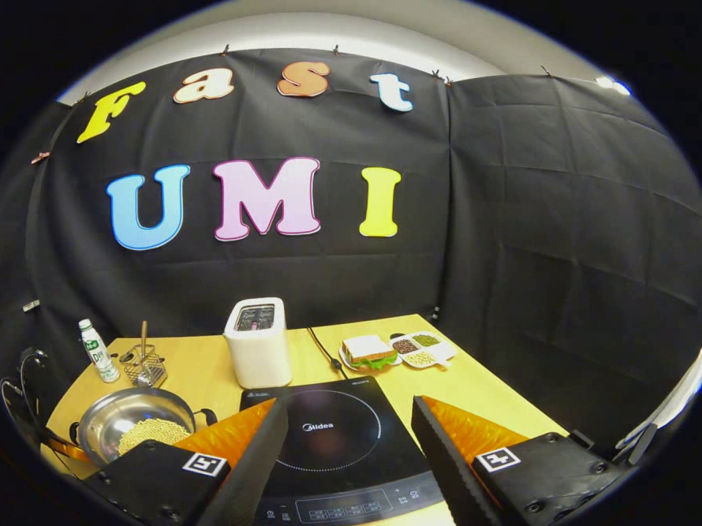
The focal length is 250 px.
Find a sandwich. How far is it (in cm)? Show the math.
Position in the image: (371, 353)
Endpoints: (344, 354), (395, 351)
Size in the image = √((395 − 344)² + (354 − 351)²) = 51 px
Actual size ≈ 12.0 cm
Distance = focal length × actual size / size in the image = 250 × 12.0 / 51 = 58.8 cm
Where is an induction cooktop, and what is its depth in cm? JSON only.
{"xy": [349, 478], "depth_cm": 24.1}
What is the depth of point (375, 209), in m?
0.900
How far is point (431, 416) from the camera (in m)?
0.110
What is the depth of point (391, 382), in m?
0.519
